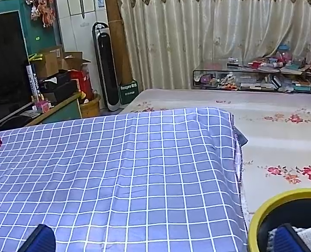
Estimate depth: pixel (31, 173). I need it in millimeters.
about 465 mm

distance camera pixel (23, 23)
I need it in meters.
about 2.160 m

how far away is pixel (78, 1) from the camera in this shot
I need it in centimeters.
about 241.0 cm

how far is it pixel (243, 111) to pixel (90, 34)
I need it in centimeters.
about 167.7 cm

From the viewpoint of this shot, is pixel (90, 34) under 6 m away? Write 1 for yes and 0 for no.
1

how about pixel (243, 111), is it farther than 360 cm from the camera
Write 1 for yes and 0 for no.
0

